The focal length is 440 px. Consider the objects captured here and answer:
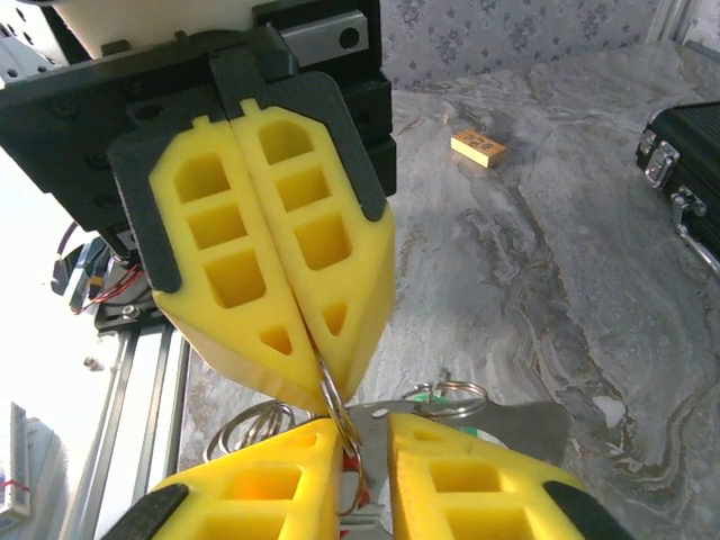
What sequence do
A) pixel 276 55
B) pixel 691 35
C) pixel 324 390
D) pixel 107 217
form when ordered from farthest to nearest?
pixel 691 35
pixel 107 217
pixel 276 55
pixel 324 390

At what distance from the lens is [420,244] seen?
417 millimetres

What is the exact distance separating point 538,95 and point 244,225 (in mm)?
613

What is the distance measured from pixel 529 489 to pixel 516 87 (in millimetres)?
655

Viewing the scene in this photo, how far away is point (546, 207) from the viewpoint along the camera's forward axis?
434 mm

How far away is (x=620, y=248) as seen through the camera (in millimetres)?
386

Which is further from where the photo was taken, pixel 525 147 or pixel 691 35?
pixel 691 35

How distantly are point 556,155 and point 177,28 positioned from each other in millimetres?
468

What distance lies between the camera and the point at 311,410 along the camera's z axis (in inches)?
3.68

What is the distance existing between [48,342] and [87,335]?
0.04m

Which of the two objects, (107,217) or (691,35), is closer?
(107,217)

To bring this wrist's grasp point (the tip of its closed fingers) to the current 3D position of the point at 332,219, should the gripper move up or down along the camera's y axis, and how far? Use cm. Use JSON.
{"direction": "up", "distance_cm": 4.6}

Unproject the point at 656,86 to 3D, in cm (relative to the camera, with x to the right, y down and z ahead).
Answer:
(39.1, -24.5, 57.7)

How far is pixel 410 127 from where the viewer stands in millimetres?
569

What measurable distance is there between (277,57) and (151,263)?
5.7 centimetres

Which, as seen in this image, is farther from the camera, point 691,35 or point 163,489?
point 691,35

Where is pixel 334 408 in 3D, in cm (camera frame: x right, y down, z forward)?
(-0.5, 2.7, 8.5)

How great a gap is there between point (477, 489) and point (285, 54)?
0.333ft

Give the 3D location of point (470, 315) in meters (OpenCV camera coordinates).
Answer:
(0.088, 0.036, 0.355)

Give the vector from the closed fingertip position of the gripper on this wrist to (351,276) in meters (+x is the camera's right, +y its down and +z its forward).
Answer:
(-0.003, -0.034, -0.004)

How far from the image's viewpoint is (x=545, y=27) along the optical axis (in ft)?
2.20

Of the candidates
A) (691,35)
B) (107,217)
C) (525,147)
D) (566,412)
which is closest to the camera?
(107,217)

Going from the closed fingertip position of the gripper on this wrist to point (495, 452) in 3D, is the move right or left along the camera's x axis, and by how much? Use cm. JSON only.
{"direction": "right", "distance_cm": 2.1}

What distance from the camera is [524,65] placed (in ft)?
2.18

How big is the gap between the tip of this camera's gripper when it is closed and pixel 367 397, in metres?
0.23

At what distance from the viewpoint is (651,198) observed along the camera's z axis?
1.396 feet

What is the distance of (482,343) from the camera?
0.34 m
